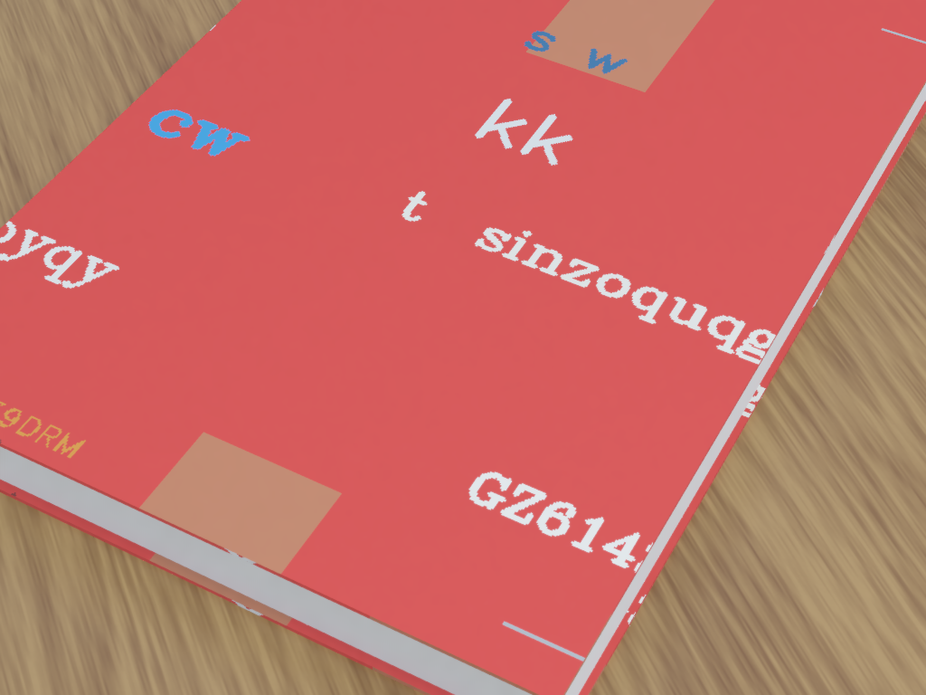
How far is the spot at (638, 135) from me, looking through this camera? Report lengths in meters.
0.393

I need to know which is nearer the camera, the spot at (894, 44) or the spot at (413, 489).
spot at (413, 489)

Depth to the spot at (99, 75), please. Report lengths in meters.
0.433

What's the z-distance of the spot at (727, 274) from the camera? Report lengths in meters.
0.364

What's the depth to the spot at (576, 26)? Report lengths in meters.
0.420

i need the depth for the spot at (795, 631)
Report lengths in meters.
0.325

